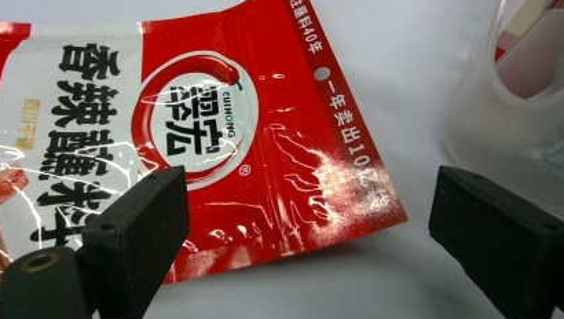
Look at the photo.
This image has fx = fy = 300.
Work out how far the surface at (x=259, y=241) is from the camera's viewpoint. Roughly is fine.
The camera is 11 cm from the surface at (x=259, y=241).
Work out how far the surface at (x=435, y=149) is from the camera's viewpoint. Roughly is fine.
The camera is 14 cm from the surface at (x=435, y=149).
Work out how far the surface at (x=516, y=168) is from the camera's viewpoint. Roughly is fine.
The camera is 12 cm from the surface at (x=516, y=168).
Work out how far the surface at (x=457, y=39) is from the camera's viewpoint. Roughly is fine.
The camera is 18 cm from the surface at (x=457, y=39).
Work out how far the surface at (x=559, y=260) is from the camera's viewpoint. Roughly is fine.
The camera is 6 cm from the surface at (x=559, y=260).
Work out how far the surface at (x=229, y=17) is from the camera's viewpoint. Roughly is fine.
The camera is 18 cm from the surface at (x=229, y=17).
